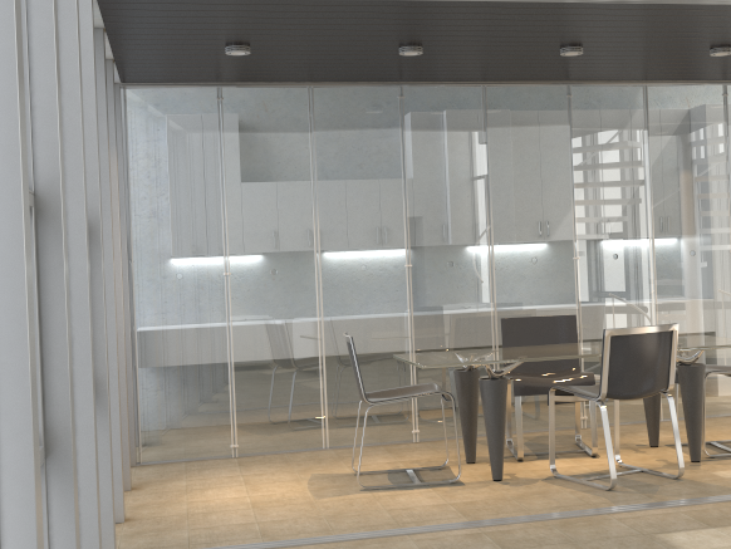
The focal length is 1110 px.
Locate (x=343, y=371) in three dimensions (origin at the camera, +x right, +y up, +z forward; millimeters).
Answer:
(-158, -714, 8288)

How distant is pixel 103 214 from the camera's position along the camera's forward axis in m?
6.19

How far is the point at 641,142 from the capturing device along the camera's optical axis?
8684 millimetres

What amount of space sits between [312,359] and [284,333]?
285mm

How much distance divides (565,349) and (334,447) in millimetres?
2066

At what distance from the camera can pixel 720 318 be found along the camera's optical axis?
875 cm

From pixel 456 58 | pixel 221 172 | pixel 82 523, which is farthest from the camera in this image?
pixel 221 172

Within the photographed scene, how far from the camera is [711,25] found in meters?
6.56

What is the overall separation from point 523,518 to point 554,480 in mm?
1009

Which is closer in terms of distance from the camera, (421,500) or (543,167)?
(421,500)

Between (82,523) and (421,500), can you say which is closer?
(82,523)

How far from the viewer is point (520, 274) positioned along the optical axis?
850 cm

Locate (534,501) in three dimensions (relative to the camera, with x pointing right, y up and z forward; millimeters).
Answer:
(931, -1252, 6101)

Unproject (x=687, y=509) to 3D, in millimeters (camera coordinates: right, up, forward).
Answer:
(1674, -1222, 5701)

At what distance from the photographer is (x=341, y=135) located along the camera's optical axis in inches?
326

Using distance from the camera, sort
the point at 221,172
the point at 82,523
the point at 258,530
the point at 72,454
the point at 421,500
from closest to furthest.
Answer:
the point at 72,454, the point at 82,523, the point at 258,530, the point at 421,500, the point at 221,172

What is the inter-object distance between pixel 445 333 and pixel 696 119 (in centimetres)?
267

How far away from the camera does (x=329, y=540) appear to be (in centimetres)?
548

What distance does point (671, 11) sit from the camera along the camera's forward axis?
6.15 m

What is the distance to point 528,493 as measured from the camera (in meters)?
6.34

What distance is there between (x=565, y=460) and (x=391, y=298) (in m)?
1.85

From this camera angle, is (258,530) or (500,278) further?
(500,278)

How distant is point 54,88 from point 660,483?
433 centimetres
